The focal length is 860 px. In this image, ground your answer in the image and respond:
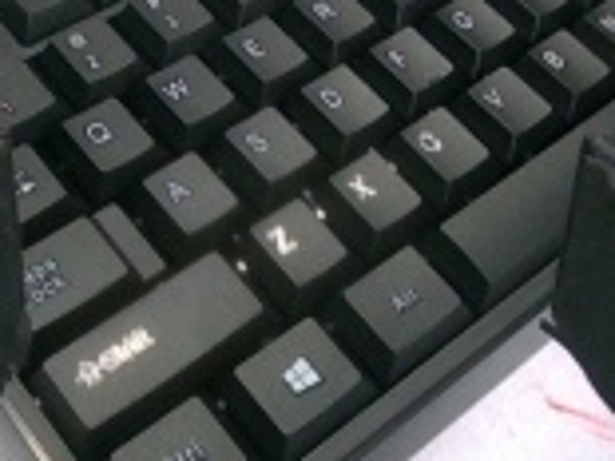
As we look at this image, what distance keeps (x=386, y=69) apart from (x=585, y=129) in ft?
0.14

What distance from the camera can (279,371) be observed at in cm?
14.0

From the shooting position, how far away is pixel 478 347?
0.15 metres

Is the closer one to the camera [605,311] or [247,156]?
[605,311]

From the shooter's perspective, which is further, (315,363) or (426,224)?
(426,224)

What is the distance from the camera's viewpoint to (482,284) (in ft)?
0.51

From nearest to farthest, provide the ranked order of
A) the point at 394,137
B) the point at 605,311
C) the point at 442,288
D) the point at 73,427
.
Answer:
the point at 605,311 < the point at 73,427 < the point at 442,288 < the point at 394,137

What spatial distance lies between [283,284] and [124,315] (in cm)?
2.8

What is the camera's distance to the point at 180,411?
0.439ft

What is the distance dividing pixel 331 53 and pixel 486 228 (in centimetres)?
4.9

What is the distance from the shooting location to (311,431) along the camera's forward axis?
0.450 ft

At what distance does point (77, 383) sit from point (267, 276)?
38mm

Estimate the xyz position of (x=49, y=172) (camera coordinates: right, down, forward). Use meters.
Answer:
(-0.046, -0.010, 0.152)

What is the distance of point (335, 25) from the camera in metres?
0.18

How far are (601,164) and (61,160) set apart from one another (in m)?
0.10

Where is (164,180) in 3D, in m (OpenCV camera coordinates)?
(-0.026, -0.009, 0.155)

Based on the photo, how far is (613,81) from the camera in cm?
18.9

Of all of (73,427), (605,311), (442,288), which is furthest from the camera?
(442,288)

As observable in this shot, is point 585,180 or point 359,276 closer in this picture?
point 585,180

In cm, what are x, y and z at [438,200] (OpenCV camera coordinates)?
(2.4, -0.5, 16.7)

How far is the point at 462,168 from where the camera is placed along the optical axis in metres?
0.17

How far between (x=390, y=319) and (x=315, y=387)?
1.9 cm

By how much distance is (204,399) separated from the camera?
0.455ft
